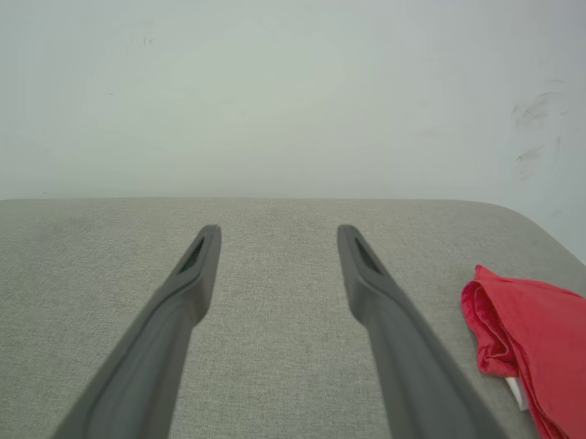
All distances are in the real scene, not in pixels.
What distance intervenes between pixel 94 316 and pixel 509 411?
36.4 centimetres

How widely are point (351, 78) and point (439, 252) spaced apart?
0.359 meters

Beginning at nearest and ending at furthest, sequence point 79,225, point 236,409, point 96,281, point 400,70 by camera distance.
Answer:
point 236,409
point 96,281
point 79,225
point 400,70

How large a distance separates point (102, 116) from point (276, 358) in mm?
632

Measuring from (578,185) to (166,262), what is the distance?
82.3 centimetres

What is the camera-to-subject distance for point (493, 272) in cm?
32.2

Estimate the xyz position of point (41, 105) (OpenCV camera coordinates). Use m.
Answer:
(-0.546, -0.250, 0.603)

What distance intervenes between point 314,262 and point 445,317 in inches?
5.59

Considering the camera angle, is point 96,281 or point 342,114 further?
point 342,114

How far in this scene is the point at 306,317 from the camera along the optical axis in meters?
0.287

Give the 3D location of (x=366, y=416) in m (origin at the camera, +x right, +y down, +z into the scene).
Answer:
(0.053, 0.144, 0.220)

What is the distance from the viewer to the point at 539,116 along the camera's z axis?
1.900 ft

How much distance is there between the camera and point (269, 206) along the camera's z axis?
1.599ft

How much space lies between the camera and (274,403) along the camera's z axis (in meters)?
0.225

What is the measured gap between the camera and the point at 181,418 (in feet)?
0.704

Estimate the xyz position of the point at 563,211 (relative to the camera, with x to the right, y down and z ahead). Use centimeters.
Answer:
(60.0, -1.7, 68.0)

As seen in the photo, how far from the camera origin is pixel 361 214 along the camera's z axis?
0.459 m

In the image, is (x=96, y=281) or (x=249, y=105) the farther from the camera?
(x=249, y=105)

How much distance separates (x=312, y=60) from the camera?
0.544m

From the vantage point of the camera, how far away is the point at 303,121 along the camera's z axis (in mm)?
601

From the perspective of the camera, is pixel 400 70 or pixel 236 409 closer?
pixel 236 409

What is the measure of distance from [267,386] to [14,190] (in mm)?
885

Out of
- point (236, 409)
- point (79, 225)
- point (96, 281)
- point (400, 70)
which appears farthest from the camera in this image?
point (400, 70)
